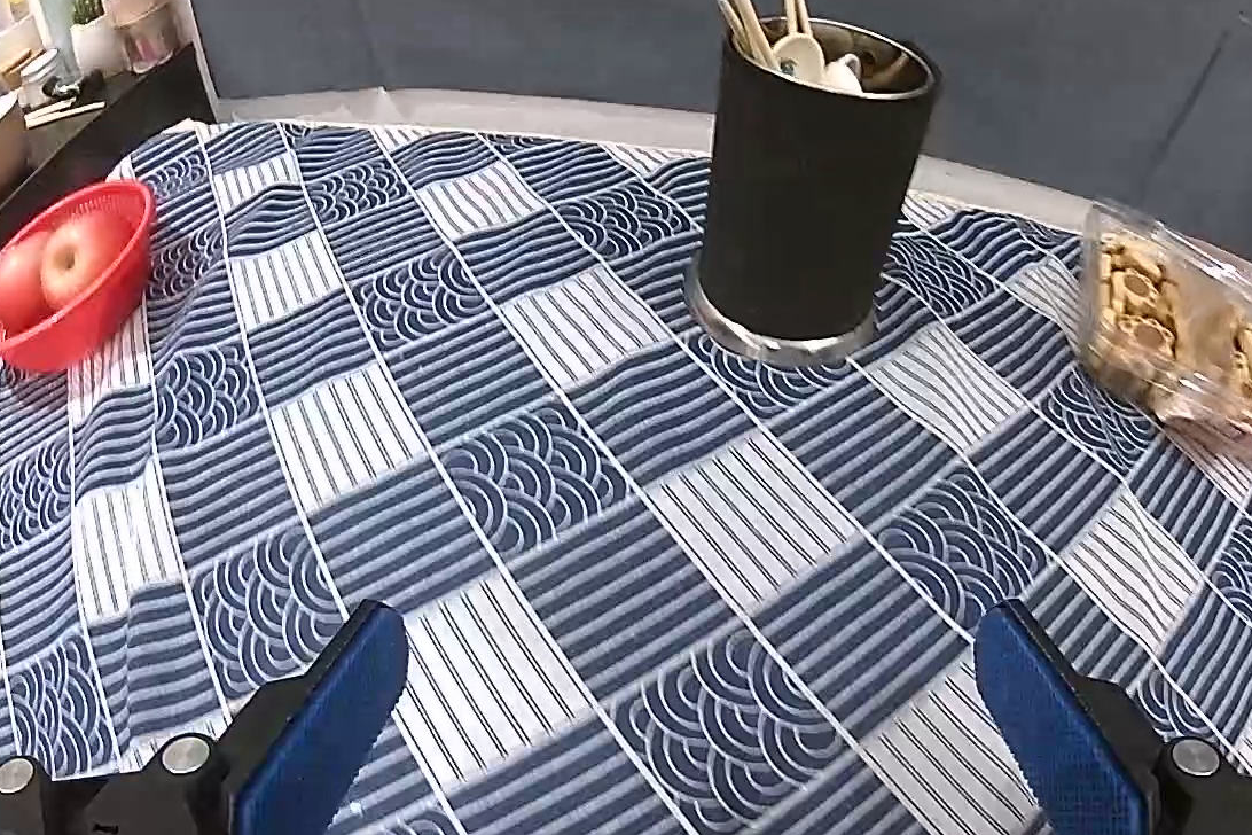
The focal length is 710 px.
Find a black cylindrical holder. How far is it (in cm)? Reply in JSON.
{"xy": [813, 168], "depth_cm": 30.2}
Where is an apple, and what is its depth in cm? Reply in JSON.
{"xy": [87, 244], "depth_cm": 32.6}
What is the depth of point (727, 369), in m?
0.38
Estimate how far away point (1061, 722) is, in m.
0.08
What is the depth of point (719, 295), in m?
0.39
